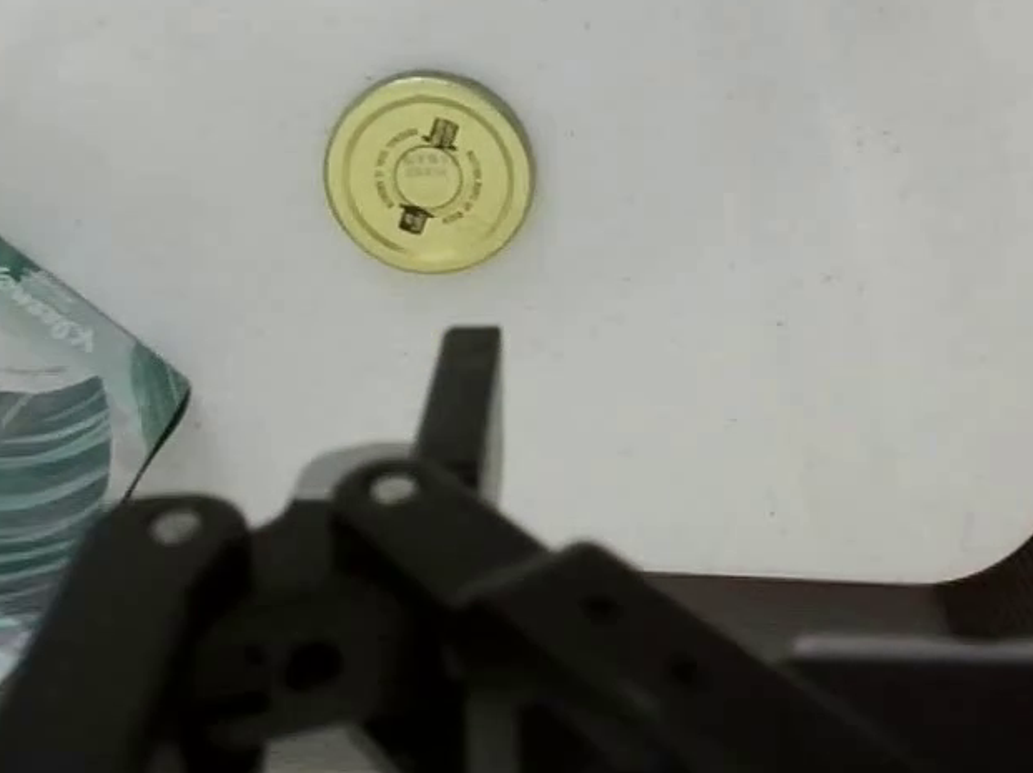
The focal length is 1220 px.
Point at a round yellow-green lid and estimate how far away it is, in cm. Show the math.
Location: (428, 177)
Endpoints: (325, 172), (531, 172)
Size in the image = 531 − 325 = 206 px
Real size ≈ 6.5 cm
Depth = focal length × real size ÷ size in the image = 1220 × 6.5 ÷ 206 = 38.5 cm
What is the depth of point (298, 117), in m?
0.387
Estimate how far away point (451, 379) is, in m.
0.138
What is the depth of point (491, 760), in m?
0.096
